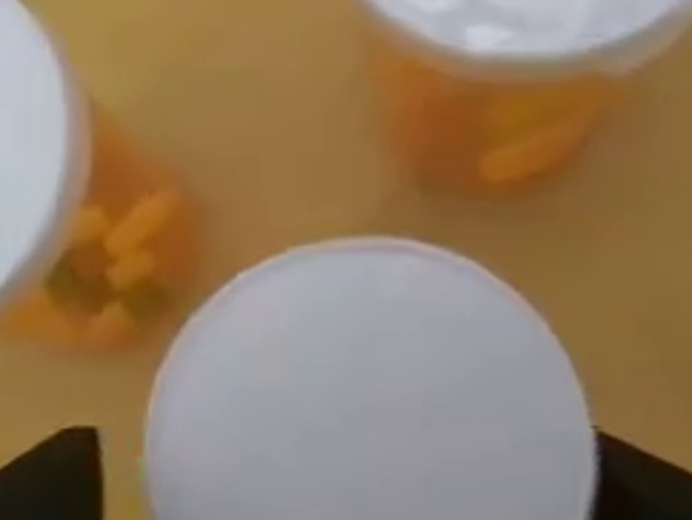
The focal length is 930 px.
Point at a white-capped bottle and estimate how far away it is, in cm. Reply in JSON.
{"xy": [370, 452], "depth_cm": 9.2}
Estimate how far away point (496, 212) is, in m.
0.158
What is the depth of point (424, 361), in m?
0.093
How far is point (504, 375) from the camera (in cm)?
9.2
